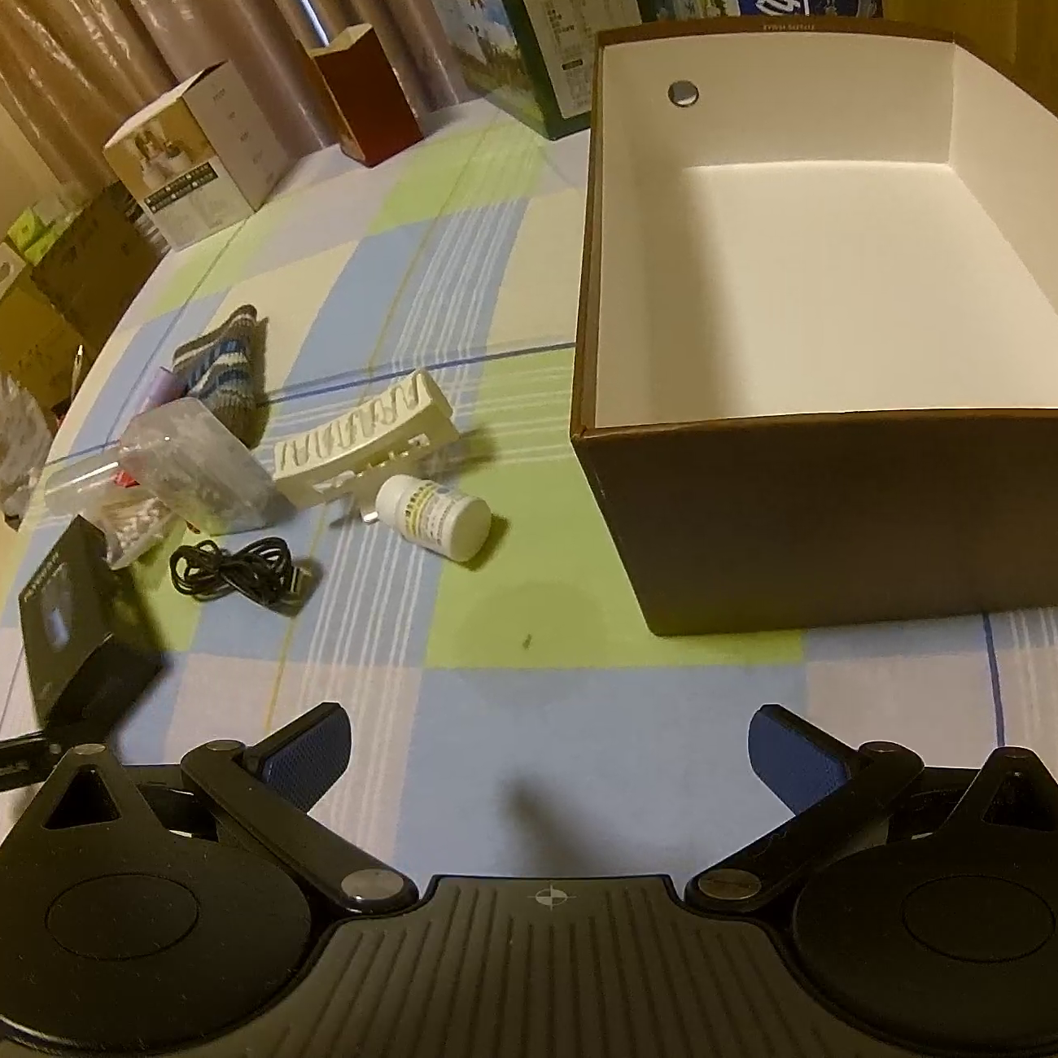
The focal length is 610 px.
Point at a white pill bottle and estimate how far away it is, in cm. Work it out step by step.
Position in the image: (439, 518)
Opposite edges: (420, 547), (443, 485)
Apparent size = √((443 − 420)² + (547 − 485)²) = 66 px
Physical size ≈ 2.7 cm
Distance from the camera = focal length × physical size ÷ apparent size = 610 × 2.7 ÷ 66 = 25.0 cm
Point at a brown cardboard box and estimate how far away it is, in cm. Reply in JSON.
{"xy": [878, 522], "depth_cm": 13.5}
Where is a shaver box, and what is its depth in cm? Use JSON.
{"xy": [76, 627], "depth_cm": 25.2}
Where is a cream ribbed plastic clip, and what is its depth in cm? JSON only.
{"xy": [365, 432], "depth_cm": 25.6}
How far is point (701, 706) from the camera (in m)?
0.20
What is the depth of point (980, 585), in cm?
16.3
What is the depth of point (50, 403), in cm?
96.5
